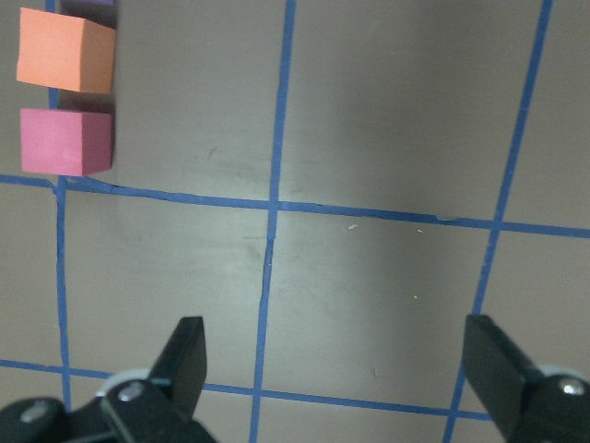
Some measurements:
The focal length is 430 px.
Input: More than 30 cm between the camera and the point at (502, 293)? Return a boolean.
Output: True
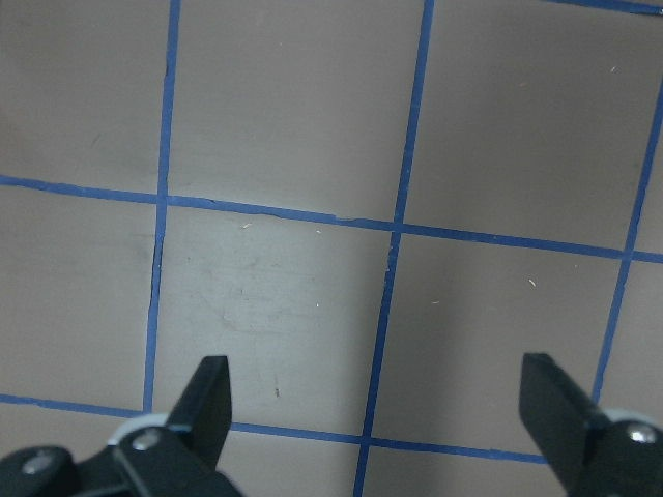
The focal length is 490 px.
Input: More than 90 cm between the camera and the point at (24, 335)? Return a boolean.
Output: False
